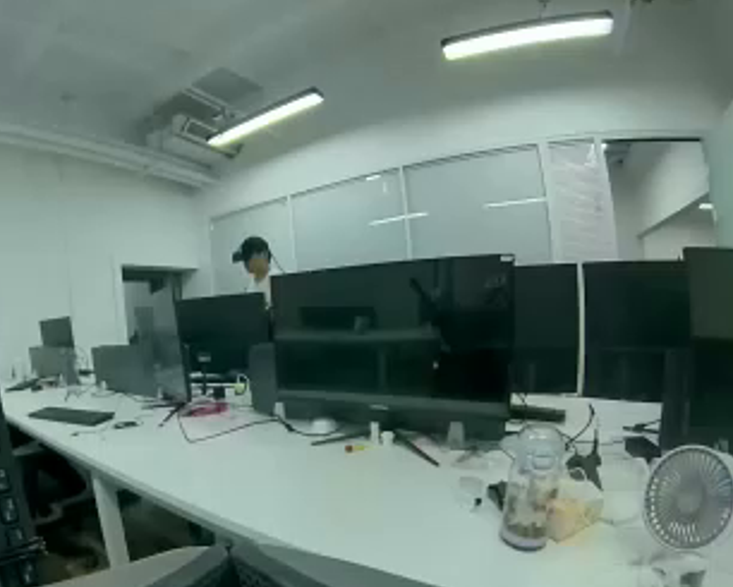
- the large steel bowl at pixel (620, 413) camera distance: Large steel bowl not visible
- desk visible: Yes
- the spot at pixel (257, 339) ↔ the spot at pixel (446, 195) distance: 2.5 m
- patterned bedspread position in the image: Not visible
